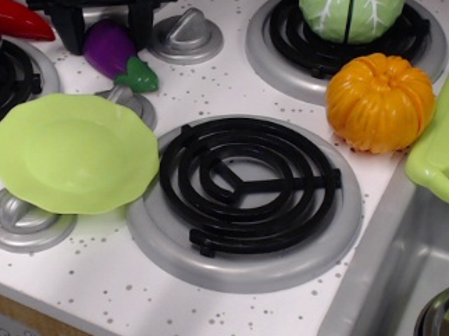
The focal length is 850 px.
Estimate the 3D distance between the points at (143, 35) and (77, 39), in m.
0.05
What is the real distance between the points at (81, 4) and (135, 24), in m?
0.04
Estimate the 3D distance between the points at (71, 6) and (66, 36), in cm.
2.4
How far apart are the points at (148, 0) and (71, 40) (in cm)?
6.4
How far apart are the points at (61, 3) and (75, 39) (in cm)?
3.3
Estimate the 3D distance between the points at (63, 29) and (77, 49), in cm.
2.2
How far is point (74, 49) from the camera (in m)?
0.59
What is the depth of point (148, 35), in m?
0.58
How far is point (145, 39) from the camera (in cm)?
58.0
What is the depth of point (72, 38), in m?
0.58
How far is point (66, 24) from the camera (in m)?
0.56
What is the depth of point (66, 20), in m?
0.56
